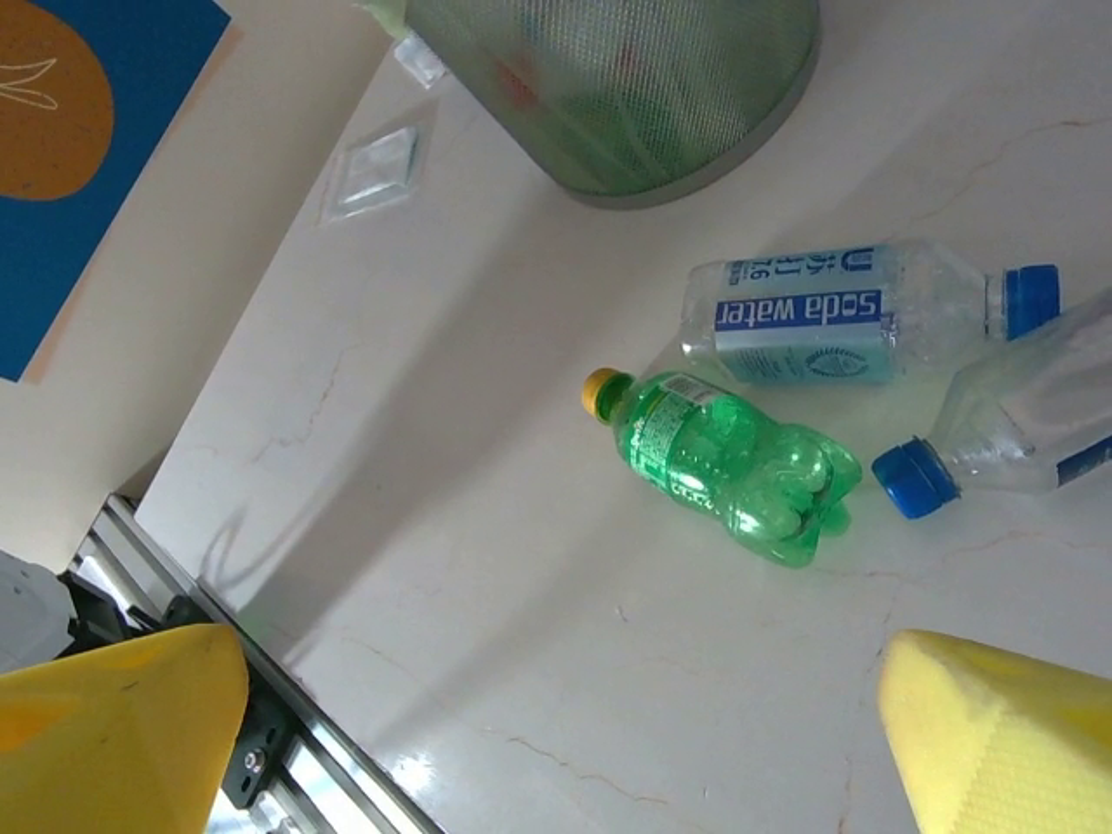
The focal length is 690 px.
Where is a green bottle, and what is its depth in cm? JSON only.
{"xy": [739, 466], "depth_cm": 30.3}
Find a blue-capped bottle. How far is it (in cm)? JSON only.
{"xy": [1025, 426], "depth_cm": 25.8}
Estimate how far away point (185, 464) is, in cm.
66.9
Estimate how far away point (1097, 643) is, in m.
0.262
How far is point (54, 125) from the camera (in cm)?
60.1
